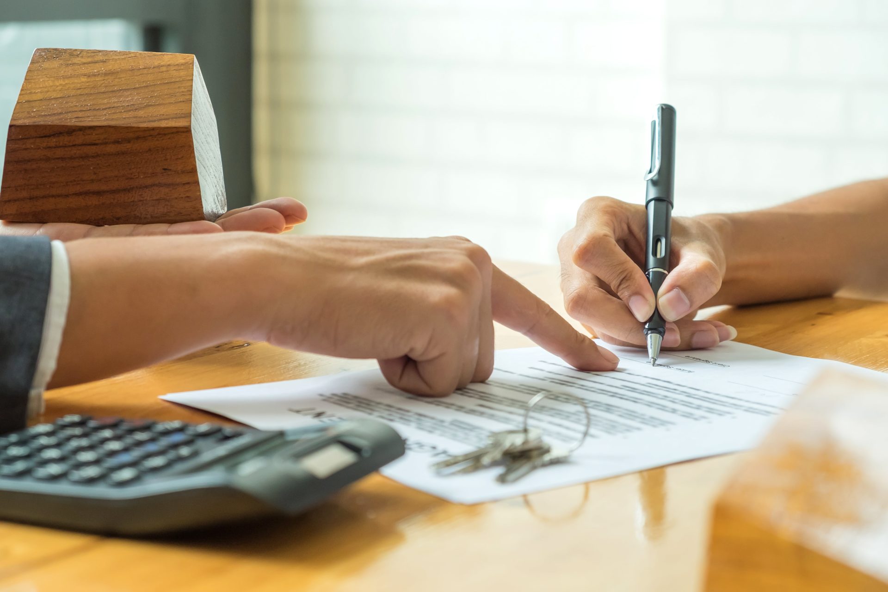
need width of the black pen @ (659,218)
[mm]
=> Around 13 mm, I'd say.
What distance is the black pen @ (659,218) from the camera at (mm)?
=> The black pen @ (659,218) sits about 772 mm away.
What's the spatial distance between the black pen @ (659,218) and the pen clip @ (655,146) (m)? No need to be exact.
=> About 0.05 m.
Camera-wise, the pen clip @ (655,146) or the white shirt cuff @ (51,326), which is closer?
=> The white shirt cuff is closer.
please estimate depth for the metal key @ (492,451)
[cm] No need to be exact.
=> About 52 cm from the camera.
